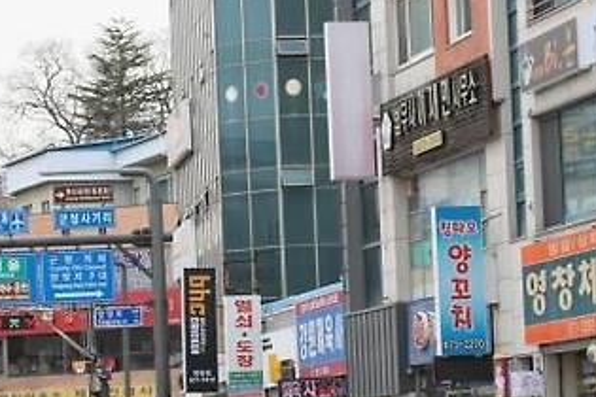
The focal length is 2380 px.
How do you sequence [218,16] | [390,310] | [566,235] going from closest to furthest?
[566,235]
[390,310]
[218,16]

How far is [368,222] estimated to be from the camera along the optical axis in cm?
5044

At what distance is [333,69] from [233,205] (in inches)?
880

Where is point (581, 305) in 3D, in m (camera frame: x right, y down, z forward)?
(4.33, 1.63, 36.57)

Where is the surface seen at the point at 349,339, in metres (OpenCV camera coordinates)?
(1.06, 2.92, 49.40)

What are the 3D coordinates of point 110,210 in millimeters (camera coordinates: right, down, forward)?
(-4837, 317, 61354)

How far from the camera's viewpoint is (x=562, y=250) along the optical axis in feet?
122

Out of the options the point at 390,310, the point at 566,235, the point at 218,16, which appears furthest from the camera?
the point at 218,16

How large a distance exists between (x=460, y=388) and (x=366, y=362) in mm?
4353

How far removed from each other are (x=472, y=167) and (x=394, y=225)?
13.6ft

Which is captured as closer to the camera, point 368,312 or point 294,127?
point 368,312

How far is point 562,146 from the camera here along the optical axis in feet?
126

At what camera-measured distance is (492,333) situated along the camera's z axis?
41.5m

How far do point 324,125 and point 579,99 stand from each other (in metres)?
31.8

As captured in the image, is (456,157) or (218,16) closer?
(456,157)

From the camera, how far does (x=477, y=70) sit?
41314 millimetres

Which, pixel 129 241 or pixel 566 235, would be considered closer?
pixel 566 235

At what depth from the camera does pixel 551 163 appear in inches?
1521

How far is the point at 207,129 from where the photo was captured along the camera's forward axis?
7098 centimetres

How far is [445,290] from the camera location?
4119 centimetres

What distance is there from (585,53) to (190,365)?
23.9 metres

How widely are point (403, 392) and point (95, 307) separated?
18717 mm

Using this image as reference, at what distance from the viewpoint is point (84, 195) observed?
7510 cm
